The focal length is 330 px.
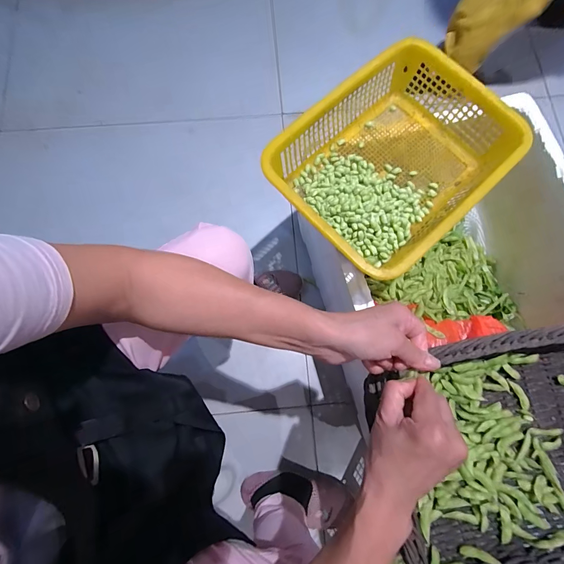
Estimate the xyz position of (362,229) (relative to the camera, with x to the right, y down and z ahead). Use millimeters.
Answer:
(122, -79, 496)

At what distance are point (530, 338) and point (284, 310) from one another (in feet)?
1.084

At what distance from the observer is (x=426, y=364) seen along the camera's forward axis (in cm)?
32.6

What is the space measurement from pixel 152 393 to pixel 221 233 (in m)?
0.227

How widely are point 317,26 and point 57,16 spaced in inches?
36.56

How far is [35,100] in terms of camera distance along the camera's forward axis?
3.966 feet

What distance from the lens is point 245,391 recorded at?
0.781m

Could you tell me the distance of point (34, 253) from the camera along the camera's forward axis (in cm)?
23.3

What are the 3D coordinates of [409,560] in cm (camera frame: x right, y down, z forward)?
(14.1, 30.7, 36.2)

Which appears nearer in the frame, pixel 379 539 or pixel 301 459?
pixel 379 539

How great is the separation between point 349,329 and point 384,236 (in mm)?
255

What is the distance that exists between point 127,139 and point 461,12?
94.8 centimetres

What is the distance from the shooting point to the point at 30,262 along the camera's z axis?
0.744 feet

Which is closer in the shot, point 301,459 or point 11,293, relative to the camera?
point 11,293

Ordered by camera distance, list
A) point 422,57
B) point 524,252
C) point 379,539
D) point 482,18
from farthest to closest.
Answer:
point 482,18 → point 524,252 → point 422,57 → point 379,539

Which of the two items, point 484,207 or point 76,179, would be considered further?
point 76,179

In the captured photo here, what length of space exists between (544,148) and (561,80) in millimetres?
700

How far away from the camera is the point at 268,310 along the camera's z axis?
319 mm

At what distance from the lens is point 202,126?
3.120 feet

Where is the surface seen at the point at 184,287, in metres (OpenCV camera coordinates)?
(-0.095, 0.005, 0.317)

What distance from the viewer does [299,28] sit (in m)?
1.343

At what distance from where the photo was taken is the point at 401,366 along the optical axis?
0.333 metres

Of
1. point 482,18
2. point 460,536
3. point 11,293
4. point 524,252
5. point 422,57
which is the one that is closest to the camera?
point 11,293
